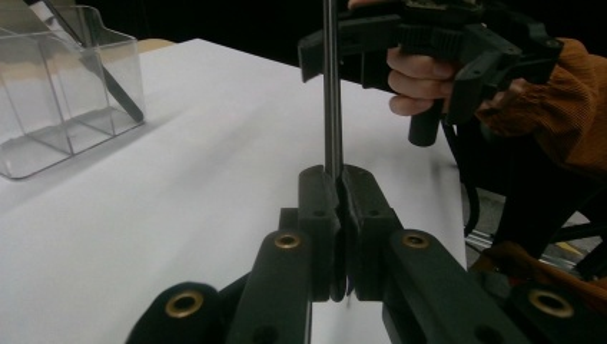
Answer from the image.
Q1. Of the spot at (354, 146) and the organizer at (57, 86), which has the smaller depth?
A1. the organizer at (57, 86)

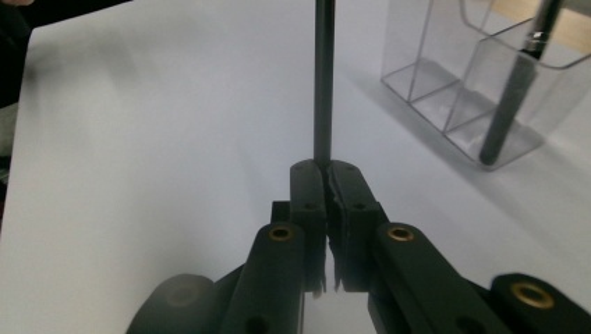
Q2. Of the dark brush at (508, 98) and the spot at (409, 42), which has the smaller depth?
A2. the dark brush at (508, 98)

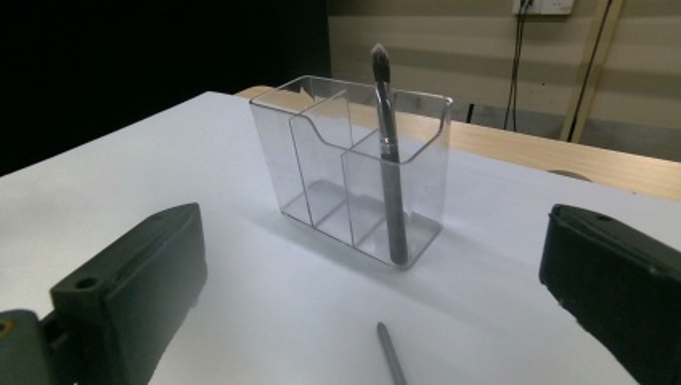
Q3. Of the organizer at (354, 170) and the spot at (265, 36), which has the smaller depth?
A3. the organizer at (354, 170)

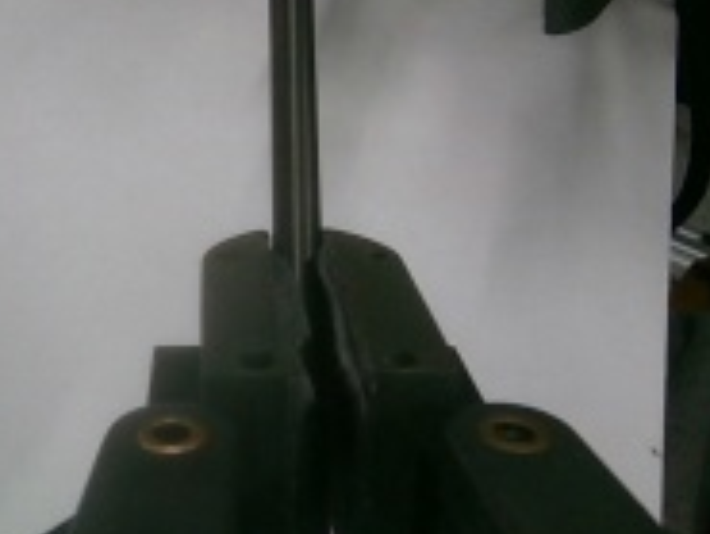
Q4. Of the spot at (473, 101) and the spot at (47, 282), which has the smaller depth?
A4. the spot at (47, 282)

